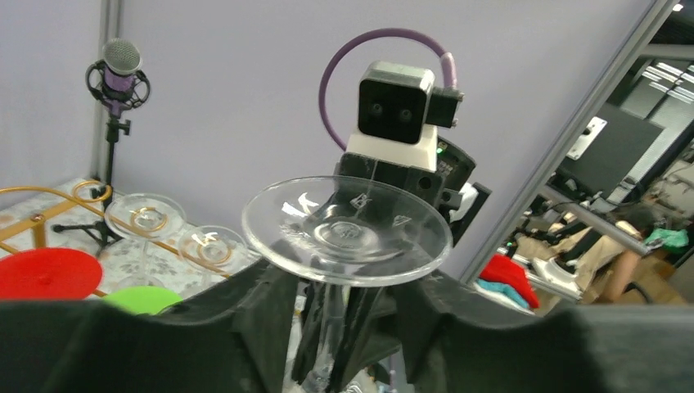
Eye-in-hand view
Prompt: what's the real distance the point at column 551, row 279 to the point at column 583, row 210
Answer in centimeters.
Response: 52.5

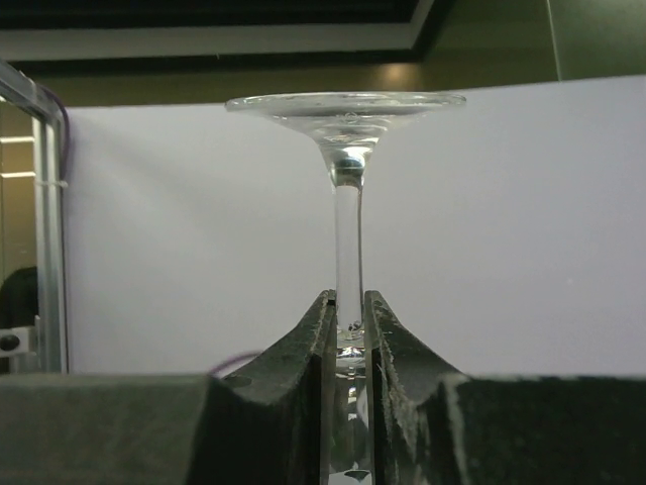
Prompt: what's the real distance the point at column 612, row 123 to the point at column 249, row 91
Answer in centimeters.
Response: 194.6

